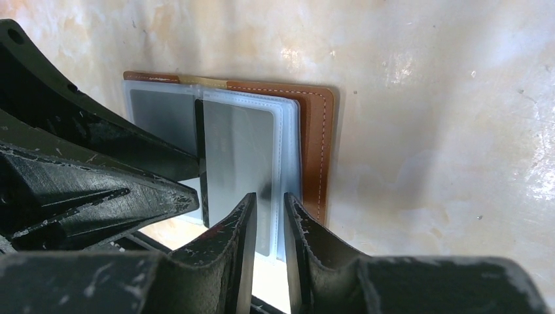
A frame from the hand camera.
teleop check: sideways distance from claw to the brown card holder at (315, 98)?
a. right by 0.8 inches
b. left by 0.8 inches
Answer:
a.
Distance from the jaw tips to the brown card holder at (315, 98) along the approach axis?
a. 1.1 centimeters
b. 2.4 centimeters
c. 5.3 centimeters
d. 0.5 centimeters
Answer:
b.
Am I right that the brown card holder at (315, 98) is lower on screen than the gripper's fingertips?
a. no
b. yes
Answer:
a.
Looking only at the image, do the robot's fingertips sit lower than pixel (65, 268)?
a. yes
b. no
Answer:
b.
